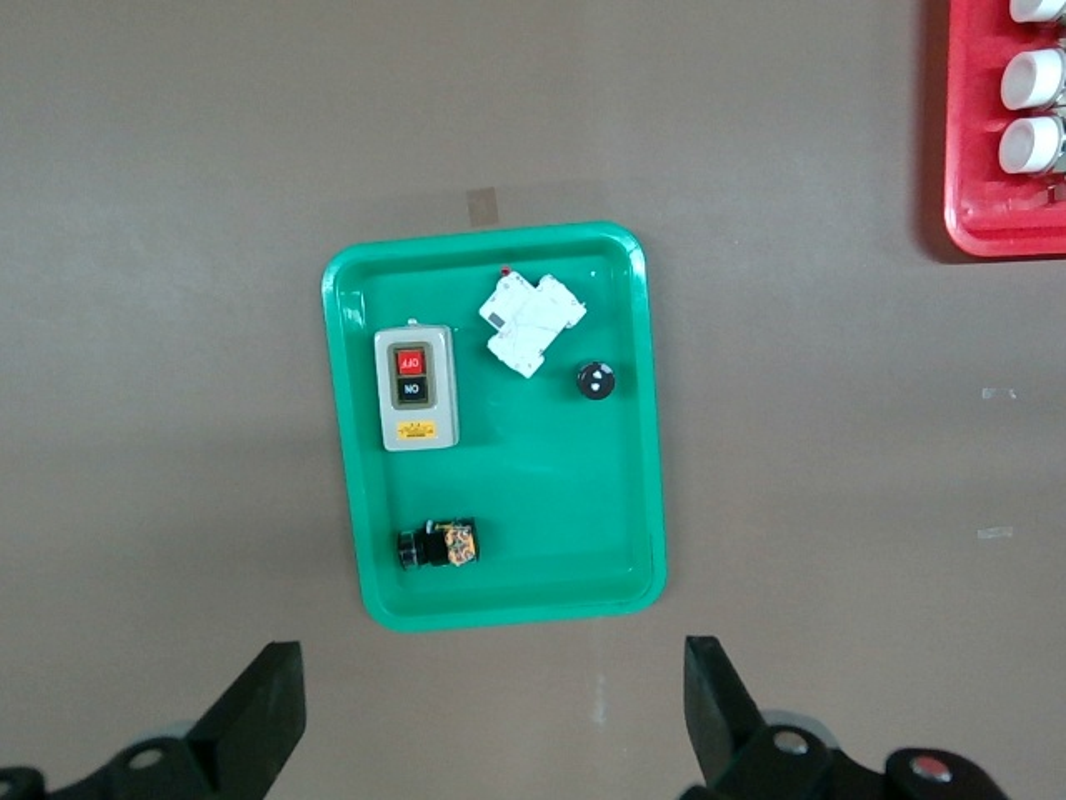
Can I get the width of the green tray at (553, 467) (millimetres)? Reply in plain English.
261 millimeters
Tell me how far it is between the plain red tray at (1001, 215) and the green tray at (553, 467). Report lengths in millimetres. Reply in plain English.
I get 438 millimeters.
